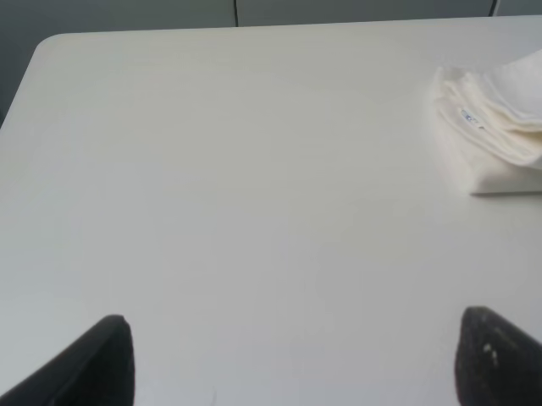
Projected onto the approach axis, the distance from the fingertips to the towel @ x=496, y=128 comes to 367 mm.
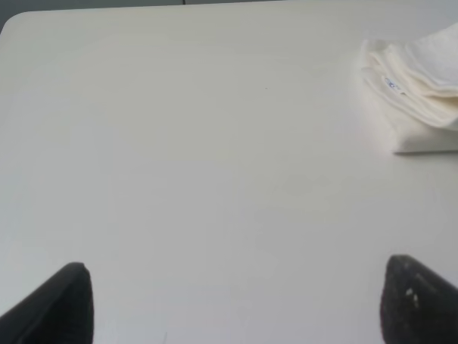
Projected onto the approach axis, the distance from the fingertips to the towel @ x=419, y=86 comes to 375 mm.
